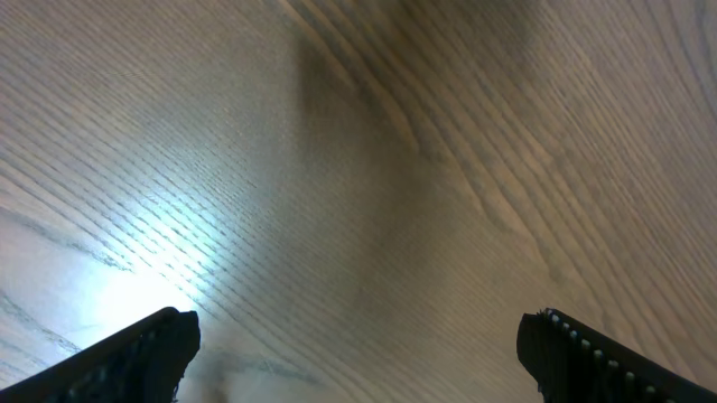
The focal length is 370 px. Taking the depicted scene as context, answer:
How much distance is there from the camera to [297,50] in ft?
0.744

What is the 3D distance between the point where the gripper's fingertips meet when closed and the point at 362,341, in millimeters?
201

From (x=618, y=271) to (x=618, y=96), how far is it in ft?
0.506

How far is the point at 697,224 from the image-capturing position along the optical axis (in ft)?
1.098

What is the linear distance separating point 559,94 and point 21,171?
0.358 meters

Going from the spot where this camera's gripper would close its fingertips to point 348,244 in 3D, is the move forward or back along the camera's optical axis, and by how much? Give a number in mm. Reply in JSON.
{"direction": "forward", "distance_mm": 167}

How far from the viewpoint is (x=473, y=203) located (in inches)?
10.92

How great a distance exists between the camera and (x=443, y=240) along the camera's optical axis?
27.9 centimetres

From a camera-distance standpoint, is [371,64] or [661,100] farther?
[661,100]

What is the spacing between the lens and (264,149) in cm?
23.5

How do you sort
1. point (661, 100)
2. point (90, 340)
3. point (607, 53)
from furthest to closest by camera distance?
1. point (661, 100)
2. point (607, 53)
3. point (90, 340)

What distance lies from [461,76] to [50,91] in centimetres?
25.1

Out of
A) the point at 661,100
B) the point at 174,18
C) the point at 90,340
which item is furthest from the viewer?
the point at 661,100

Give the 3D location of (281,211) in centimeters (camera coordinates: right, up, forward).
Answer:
(-5.4, -0.6, 24.6)

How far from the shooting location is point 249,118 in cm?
22.9

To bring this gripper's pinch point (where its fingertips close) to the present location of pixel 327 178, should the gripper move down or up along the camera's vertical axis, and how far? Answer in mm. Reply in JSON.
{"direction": "up", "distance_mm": 50}

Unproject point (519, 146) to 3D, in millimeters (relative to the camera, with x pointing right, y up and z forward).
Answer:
(120, 43, 276)

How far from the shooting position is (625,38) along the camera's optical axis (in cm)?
27.6

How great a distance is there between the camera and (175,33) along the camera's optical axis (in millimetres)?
210

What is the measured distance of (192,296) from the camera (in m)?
0.245

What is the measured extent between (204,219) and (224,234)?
0.016m

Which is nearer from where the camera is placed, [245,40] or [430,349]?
[245,40]

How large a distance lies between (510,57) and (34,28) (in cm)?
29.1

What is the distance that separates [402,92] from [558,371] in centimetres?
19.9

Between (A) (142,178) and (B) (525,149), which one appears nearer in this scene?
(A) (142,178)

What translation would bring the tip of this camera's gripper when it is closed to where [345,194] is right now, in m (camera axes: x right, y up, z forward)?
(-0.010, 0.039, 0.158)

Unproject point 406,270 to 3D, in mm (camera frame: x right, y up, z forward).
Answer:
(34, -52, 277)
